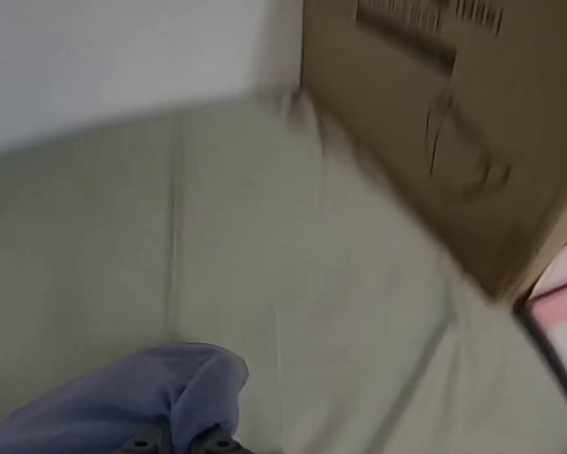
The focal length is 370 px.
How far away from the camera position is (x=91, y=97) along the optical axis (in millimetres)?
610

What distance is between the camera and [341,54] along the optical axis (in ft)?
2.01

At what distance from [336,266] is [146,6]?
52.9 centimetres

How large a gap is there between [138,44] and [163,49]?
49 mm

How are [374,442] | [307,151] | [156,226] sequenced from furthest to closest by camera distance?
[307,151], [156,226], [374,442]

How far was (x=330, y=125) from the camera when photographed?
643 mm

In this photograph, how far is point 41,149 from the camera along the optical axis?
1.812ft

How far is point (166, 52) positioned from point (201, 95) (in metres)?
0.11

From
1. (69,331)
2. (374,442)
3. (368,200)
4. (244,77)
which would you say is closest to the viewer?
(374,442)

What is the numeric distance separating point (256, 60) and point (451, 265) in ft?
1.74

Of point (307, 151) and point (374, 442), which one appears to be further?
point (307, 151)

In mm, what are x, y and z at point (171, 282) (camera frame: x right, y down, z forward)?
(-115, 57, 370)

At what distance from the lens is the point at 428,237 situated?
46.2 cm

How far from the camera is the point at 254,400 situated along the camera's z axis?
28.9 centimetres

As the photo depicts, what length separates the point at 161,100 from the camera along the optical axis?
68.0 centimetres

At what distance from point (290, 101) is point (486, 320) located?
50.6 centimetres

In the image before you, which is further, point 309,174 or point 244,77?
point 244,77

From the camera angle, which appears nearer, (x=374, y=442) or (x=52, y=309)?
(x=374, y=442)

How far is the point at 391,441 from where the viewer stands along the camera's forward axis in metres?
0.28

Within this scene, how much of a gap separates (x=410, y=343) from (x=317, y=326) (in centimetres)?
9.6

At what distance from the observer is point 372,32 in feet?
1.71

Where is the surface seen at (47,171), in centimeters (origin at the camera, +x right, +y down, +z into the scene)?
(-36.4, -9.8, 50.4)

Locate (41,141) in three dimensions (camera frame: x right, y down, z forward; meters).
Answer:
(-0.430, -0.170, 0.572)
